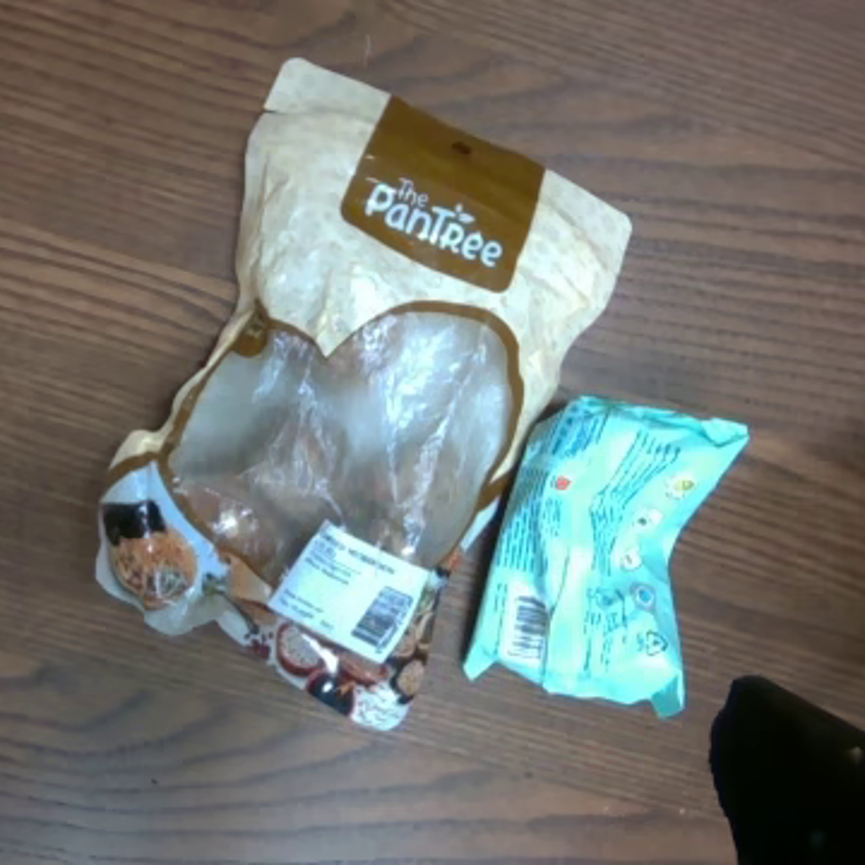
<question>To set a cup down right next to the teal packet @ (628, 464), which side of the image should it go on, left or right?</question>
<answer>right</answer>
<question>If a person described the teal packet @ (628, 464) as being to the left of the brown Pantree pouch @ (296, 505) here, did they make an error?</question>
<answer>yes</answer>
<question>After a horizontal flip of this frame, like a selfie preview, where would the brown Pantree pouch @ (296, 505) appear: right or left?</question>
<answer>right</answer>
